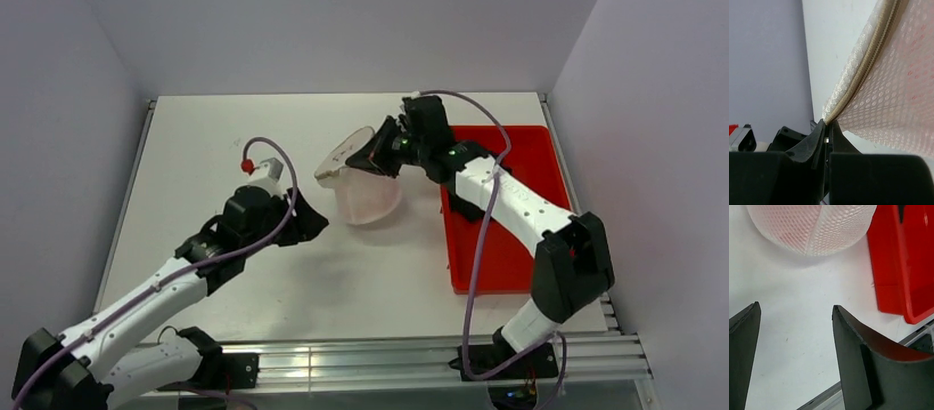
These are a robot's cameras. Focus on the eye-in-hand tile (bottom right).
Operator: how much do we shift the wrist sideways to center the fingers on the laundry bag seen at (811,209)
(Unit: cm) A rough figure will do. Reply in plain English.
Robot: The left/right gap between the gripper fingers and the laundry bag seen at (811,209) measures 1 cm to the right.
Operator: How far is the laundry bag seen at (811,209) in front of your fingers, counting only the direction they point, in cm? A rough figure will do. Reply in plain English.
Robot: The forward distance from the fingertips along the gripper's pointing direction to the laundry bag seen at (811,209) is 10 cm.
